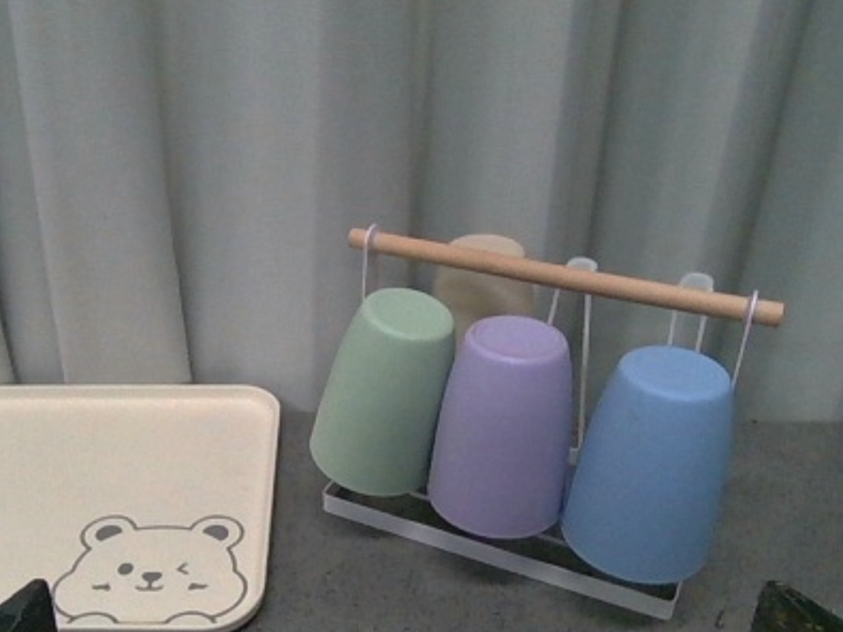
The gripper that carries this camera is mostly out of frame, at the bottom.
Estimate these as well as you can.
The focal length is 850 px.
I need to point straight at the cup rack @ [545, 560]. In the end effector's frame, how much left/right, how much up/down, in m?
Right: 0.13 m, down: 0.26 m

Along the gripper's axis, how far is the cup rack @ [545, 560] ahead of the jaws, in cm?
Roughly 32 cm

